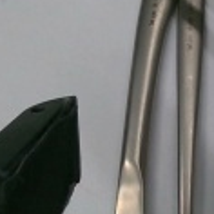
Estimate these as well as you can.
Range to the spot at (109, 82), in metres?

Depth: 0.183 m.

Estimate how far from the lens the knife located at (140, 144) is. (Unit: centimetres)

About 16.5 cm from the camera.

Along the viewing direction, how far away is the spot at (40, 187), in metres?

Looks like 0.079 m.

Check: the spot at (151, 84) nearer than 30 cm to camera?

yes

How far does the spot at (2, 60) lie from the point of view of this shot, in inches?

Around 8.1 in.

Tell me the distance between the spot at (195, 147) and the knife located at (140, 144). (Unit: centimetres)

Roughly 2.3 cm in a straight line.

